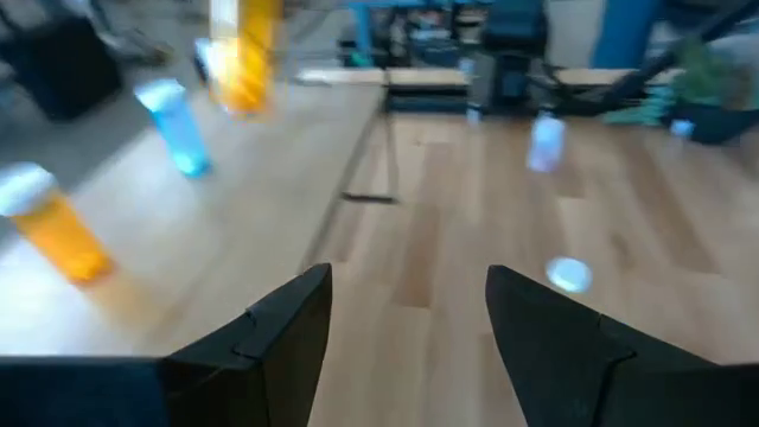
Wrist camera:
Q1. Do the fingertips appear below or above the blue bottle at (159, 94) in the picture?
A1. below

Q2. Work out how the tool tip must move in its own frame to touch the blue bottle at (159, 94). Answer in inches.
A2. 6.2 inches left, 1.8 inches up, 6.6 inches forward

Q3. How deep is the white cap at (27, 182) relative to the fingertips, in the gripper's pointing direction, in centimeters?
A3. roughly 7.6 centimeters

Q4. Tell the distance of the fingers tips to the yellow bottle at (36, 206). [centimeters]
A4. roughly 18.6 centimeters

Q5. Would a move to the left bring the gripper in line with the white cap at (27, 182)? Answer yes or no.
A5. yes

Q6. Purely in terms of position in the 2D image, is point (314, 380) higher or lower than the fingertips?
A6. lower

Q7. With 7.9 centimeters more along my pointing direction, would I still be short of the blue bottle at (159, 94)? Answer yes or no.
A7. yes

